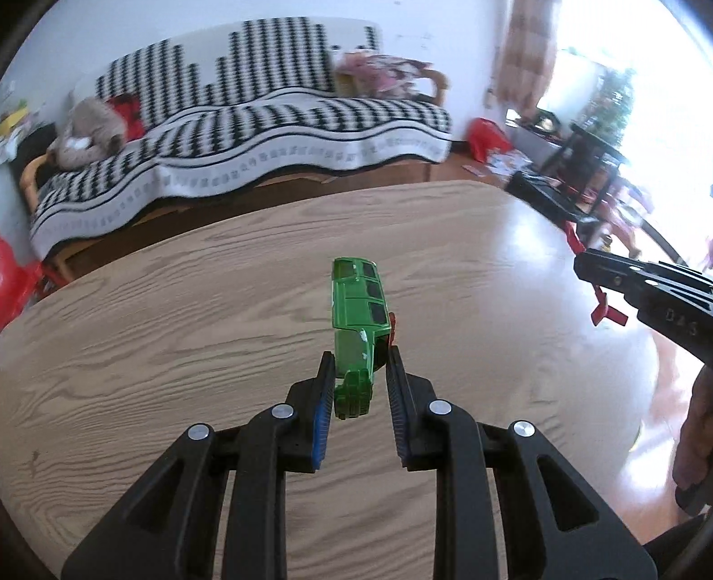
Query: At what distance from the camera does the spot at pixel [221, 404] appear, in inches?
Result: 7.7 in
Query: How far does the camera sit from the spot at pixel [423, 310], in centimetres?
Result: 27.7 cm
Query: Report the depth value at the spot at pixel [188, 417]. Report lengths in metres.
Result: 0.182 m
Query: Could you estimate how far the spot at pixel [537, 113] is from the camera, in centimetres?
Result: 172.4 cm
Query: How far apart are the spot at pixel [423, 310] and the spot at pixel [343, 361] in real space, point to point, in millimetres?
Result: 192 mm
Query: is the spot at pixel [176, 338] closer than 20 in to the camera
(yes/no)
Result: Yes
